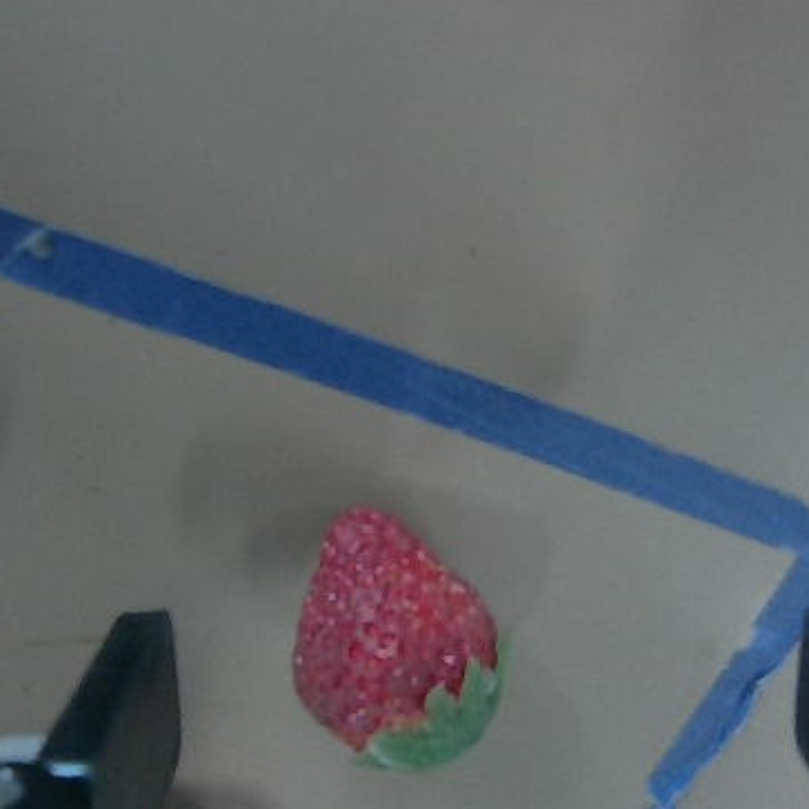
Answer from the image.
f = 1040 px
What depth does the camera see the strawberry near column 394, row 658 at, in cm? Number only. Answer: 14.7
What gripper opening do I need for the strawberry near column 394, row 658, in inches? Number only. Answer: 1.3
